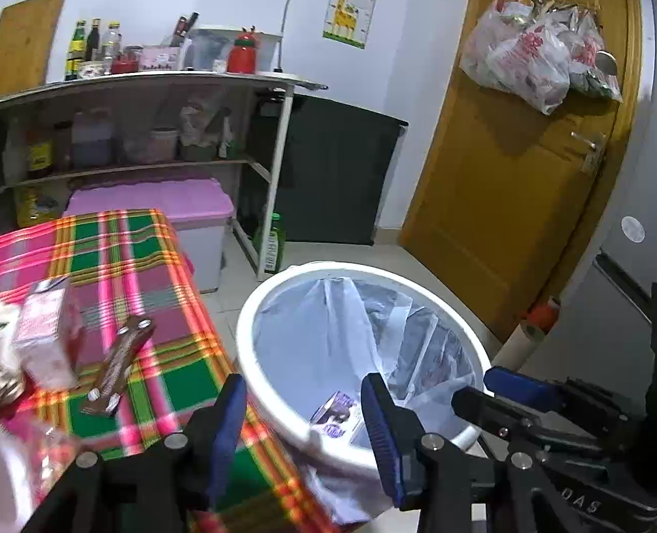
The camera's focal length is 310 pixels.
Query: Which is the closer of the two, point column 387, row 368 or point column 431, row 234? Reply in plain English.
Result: Between point column 387, row 368 and point column 431, row 234, the one that comes first in depth is point column 387, row 368.
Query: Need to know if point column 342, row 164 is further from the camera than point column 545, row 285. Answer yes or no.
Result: Yes.
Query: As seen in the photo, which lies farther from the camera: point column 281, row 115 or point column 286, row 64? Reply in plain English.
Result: Looking at point column 281, row 115 and point column 286, row 64, the one further back is point column 286, row 64.
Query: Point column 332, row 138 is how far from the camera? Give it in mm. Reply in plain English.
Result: The z-distance from the camera to point column 332, row 138 is 1260 mm.
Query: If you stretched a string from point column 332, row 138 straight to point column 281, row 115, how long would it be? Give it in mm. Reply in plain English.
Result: Measured point to point, point column 332, row 138 and point column 281, row 115 are 459 mm apart.
